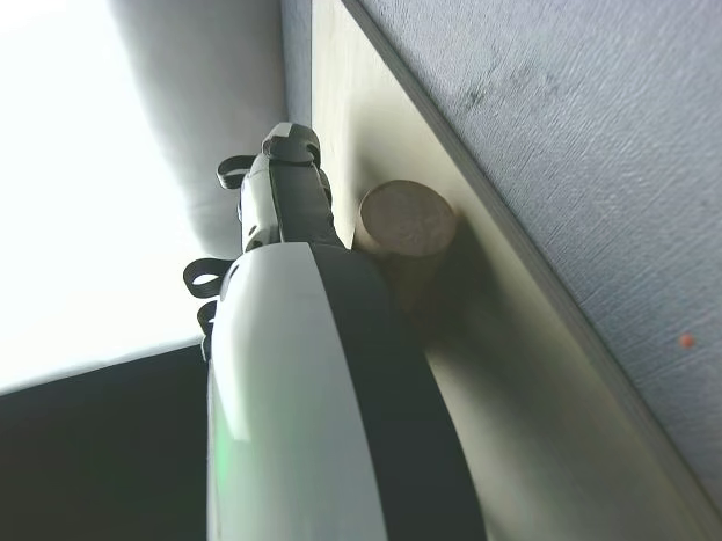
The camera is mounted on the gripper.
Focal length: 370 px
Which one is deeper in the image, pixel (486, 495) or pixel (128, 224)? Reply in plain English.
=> Of pixel (128, 224) and pixel (486, 495), the one with the larger depth is pixel (128, 224).
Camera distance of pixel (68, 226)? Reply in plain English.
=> The photo places pixel (68, 226) at a depth of 32.6 cm.
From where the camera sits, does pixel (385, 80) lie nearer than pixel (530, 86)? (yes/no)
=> no
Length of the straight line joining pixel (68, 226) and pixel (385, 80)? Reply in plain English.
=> As the crow flies, pixel (68, 226) to pixel (385, 80) is 33.1 cm.
